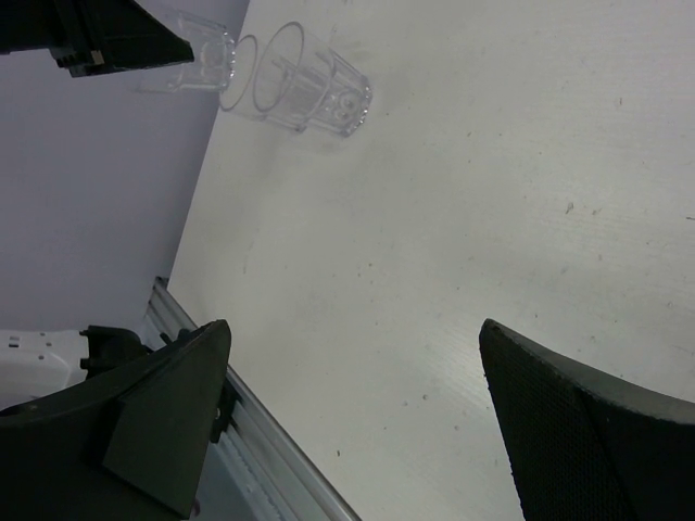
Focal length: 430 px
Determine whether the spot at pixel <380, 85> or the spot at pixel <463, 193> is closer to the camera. the spot at pixel <463, 193>
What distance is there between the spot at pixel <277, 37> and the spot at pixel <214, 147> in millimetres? around 356 millimetres
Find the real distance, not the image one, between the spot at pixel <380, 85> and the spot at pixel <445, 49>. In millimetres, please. around 76 millimetres
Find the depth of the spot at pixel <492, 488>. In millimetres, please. around 259 millimetres
